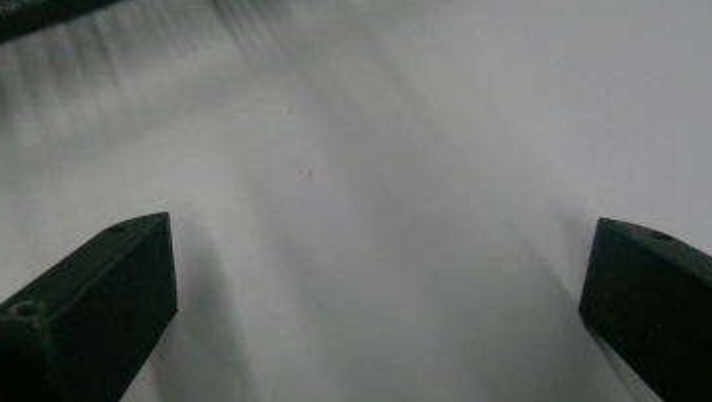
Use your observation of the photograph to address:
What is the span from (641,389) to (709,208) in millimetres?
51

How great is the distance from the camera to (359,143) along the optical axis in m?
0.12

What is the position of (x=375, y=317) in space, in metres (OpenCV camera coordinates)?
(0.004, 0.027, 0.098)

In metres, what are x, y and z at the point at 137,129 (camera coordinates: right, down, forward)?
(-0.062, -0.020, 0.118)

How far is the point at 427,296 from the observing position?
0.10 m

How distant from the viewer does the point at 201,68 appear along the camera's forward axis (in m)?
0.13

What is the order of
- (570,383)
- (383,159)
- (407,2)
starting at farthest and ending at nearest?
(407,2) > (383,159) > (570,383)

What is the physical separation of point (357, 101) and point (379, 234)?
4.1cm

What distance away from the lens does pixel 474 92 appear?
0.13 meters

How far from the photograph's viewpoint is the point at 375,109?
0.404 feet

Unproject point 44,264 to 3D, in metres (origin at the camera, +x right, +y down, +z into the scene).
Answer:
(-0.076, 0.015, 0.101)

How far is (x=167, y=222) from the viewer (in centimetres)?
8.0

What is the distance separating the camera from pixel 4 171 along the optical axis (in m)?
0.11

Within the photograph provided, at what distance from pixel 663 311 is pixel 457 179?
5.5cm

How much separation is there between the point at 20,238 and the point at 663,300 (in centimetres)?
13.7

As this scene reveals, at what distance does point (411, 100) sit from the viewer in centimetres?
12.5

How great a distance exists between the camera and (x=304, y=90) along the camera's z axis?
12.5 centimetres

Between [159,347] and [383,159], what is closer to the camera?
[159,347]

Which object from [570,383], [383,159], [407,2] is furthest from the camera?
[407,2]

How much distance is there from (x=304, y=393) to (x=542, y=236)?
6.7cm

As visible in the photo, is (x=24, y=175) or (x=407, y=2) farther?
(x=407, y=2)

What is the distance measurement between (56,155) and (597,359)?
5.68 inches
